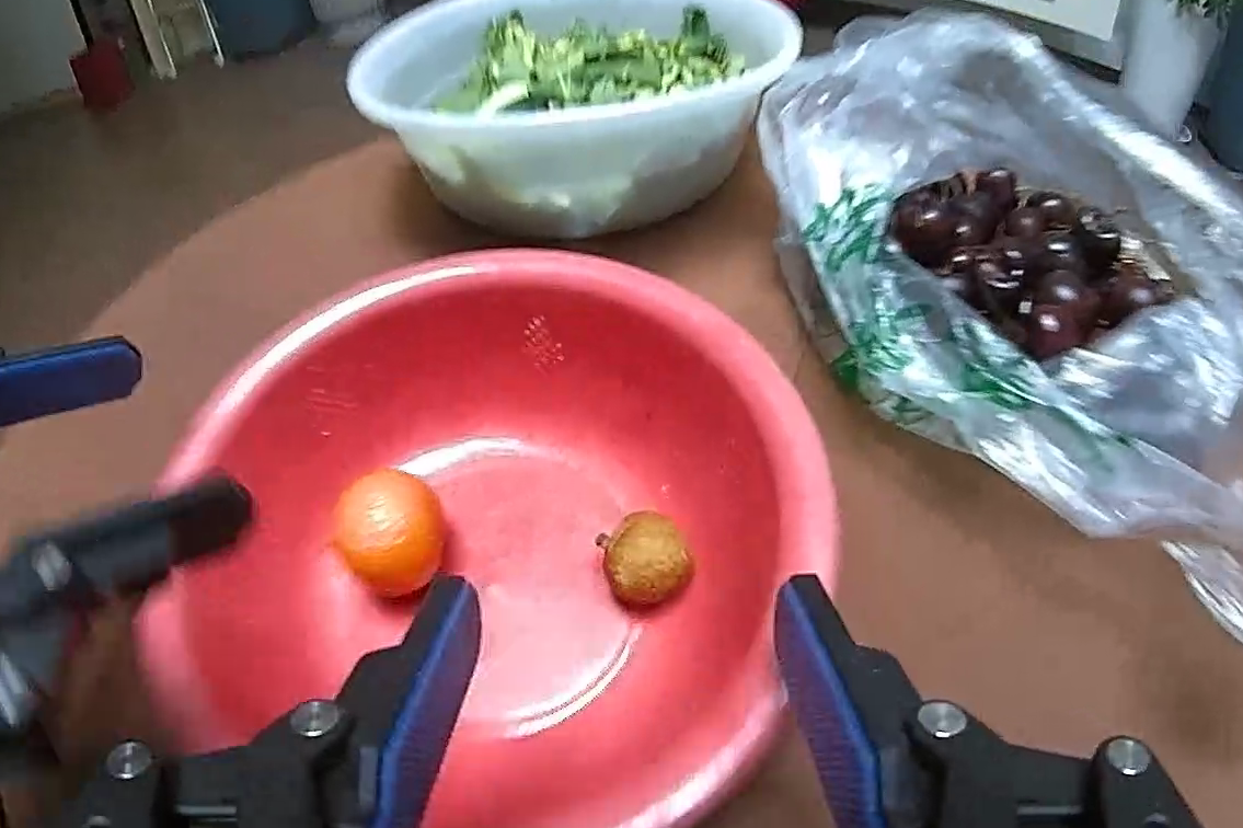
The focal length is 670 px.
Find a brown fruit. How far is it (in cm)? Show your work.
Location: (649, 561)
Endpoints: (623, 516), (664, 599)
Span in the image = √((664 − 623)² + (599 − 516)²) = 93 px
Actual span ≈ 2.7 cm
Distance from the camera = focal length × actual span ÷ span in the image = 670 × 2.7 ÷ 93 = 19.5 cm
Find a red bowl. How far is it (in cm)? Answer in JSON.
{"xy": [564, 393], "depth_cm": 23.6}
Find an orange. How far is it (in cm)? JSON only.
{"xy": [388, 521], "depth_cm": 18.6}
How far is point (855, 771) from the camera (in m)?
0.074
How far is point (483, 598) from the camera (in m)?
0.208
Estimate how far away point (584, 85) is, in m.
0.303
